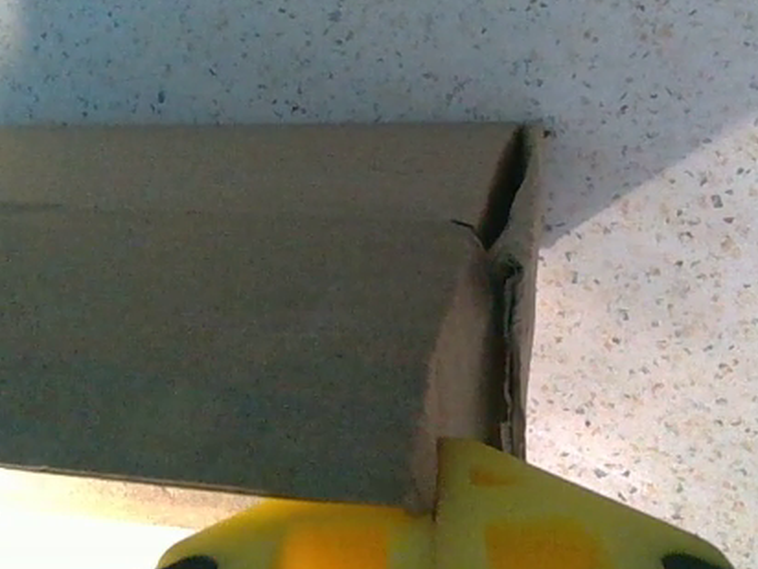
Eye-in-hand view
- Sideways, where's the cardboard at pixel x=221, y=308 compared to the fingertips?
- 3.2 cm left
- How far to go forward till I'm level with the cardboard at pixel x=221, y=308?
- around 2.1 cm
